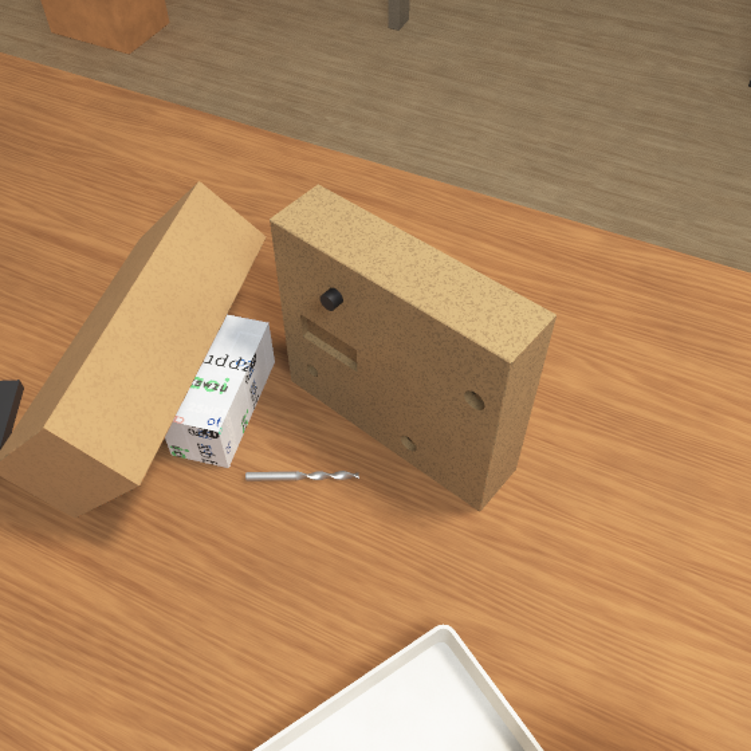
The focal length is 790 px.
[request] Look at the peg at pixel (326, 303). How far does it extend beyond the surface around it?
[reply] 0.006m
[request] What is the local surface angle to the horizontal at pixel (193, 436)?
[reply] 90°
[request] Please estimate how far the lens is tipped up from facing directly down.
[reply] 39°
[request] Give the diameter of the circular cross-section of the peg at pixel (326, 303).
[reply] 0.009m
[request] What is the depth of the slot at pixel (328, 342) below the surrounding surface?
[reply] 0.004m
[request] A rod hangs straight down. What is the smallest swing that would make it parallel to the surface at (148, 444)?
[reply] 47°
